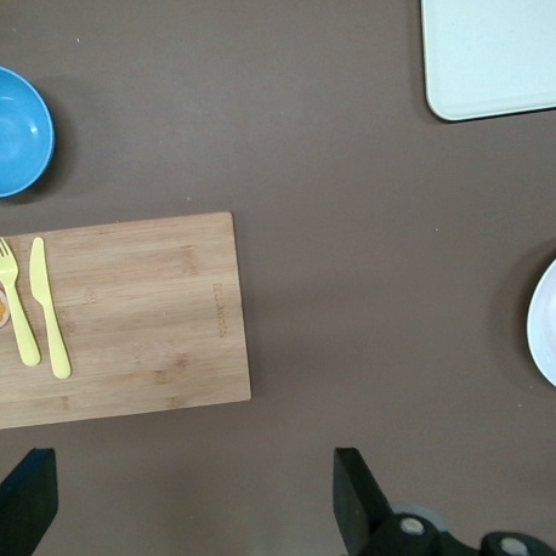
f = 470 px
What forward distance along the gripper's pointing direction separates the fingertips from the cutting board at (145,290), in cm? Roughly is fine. Approx. 41 centimeters.
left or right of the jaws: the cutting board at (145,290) Looks like left.
